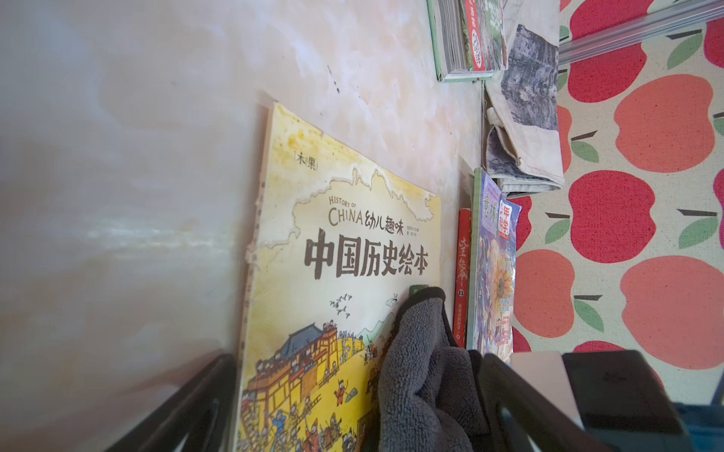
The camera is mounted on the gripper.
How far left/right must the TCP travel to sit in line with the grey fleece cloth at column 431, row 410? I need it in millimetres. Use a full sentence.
Measured left/right from the fingertips, the grey fleece cloth at column 431, row 410 sits 43 millimetres to the right.

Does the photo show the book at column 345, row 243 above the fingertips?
Yes.

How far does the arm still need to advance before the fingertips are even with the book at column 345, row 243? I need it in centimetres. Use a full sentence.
The approach depth from the fingertips to the book at column 345, row 243 is about 6.5 centimetres.

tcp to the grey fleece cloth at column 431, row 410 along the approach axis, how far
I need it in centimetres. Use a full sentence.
The axial distance from the jaws to the grey fleece cloth at column 431, row 410 is 2.3 centimetres.

